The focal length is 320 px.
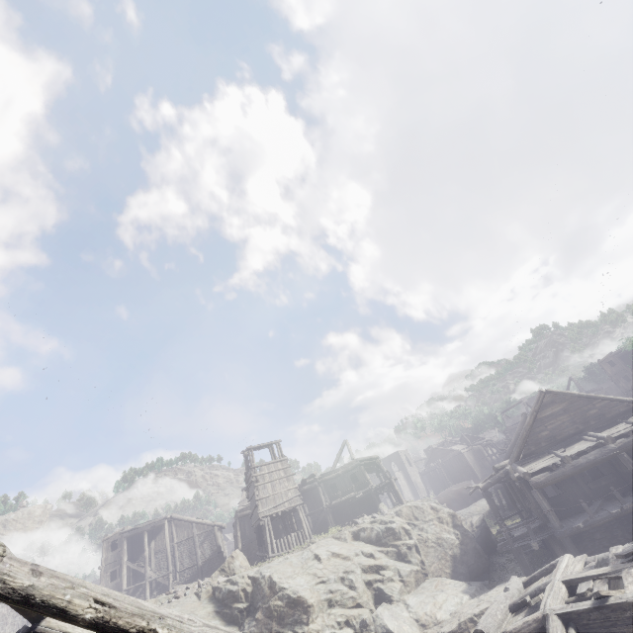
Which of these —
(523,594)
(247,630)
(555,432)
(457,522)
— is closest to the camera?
(523,594)

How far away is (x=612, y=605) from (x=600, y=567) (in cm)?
321

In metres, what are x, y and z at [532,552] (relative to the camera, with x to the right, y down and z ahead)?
(15.45, 16.86, 22.62)

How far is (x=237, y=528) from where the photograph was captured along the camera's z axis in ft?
108

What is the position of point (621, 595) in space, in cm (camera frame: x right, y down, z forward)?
(723, 662, 750)

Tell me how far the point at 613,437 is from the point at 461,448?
161 ft

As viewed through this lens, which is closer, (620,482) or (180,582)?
(620,482)

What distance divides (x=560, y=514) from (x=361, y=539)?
38.2 feet

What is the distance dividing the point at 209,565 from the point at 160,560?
18.8 feet

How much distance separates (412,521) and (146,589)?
3050 cm

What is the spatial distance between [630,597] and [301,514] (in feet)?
72.9

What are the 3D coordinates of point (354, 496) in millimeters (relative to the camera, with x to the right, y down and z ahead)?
(3709, 17485, 30828)

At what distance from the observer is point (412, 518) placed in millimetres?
23719

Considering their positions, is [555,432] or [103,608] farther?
[555,432]

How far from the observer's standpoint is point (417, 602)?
16.0m

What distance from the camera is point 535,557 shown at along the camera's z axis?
2136 cm

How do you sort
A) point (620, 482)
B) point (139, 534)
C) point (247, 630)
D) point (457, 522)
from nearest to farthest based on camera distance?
point (247, 630) < point (620, 482) < point (457, 522) < point (139, 534)

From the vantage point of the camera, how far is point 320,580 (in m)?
16.4

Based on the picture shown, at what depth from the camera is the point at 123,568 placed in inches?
1366

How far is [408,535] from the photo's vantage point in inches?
818

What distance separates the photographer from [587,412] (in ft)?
63.1

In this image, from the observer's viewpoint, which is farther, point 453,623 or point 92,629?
point 453,623

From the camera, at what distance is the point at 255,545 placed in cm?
3200
